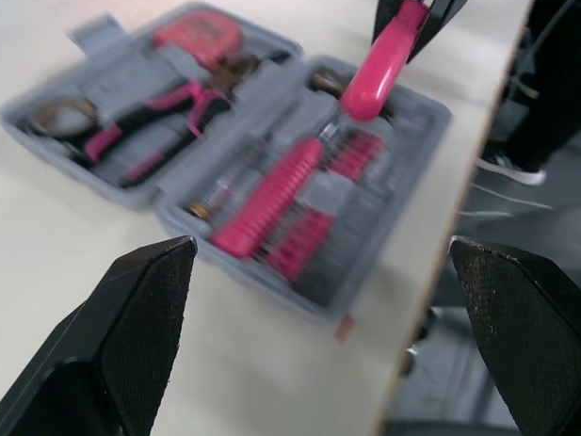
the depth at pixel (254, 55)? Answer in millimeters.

about 310 millimeters

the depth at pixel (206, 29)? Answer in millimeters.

about 311 millimeters

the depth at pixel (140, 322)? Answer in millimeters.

about 68 millimeters

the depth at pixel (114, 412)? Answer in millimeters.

about 61 millimeters

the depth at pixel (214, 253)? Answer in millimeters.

about 197 millimeters

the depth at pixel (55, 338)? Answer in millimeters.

about 59 millimeters

